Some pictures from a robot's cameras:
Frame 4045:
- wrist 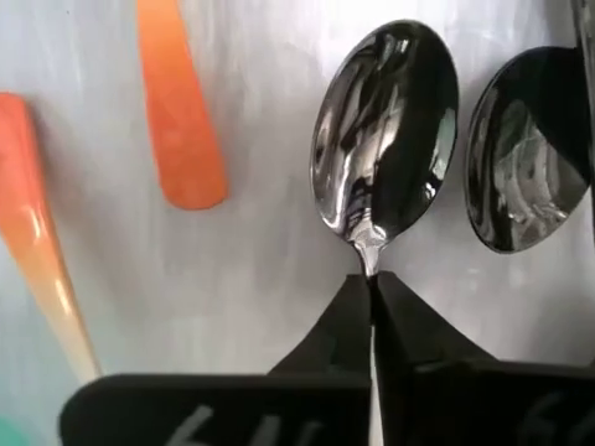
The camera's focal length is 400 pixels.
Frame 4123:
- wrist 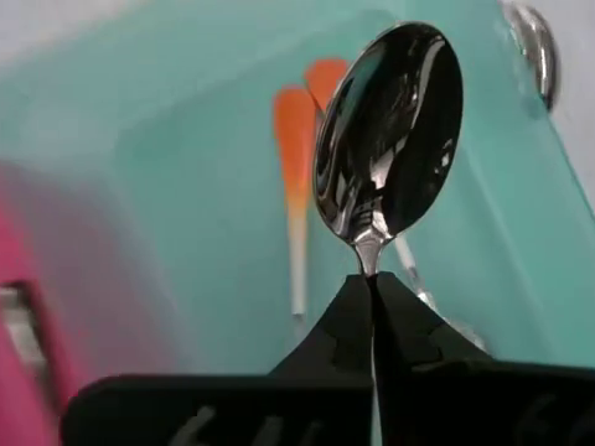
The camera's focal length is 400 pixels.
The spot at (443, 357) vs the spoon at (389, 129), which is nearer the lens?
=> The spot at (443, 357)
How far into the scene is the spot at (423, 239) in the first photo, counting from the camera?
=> About 11.0 cm
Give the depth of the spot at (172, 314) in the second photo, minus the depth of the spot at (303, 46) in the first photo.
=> 11.2 cm
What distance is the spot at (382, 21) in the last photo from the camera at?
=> About 20.1 cm
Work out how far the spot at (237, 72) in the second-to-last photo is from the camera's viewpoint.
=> About 10.1 cm
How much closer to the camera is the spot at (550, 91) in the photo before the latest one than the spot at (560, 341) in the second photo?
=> 10.1 cm
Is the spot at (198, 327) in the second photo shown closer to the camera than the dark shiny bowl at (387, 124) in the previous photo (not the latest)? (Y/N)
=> N
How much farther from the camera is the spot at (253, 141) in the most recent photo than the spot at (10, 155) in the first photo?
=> 10.6 cm
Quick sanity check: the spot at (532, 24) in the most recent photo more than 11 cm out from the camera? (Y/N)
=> Y
